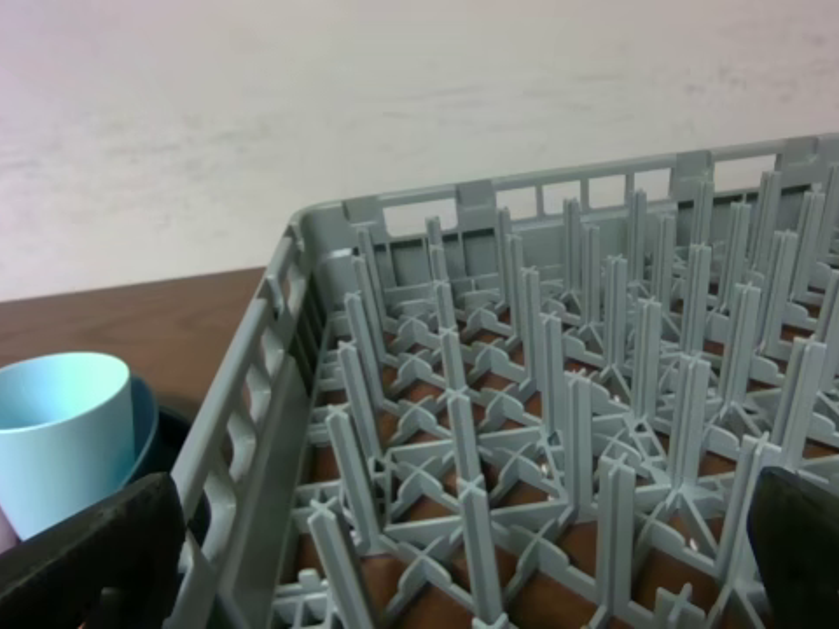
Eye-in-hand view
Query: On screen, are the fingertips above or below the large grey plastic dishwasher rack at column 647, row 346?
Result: Below
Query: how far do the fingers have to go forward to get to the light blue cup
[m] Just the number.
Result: 0.135
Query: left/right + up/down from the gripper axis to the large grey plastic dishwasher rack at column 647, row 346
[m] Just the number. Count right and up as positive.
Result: 0.103, -0.079
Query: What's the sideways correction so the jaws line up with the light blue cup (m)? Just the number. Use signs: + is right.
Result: -0.201
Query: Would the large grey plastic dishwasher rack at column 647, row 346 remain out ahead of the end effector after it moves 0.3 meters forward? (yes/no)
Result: No
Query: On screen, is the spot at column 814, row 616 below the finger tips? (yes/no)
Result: Yes
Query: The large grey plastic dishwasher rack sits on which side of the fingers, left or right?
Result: right
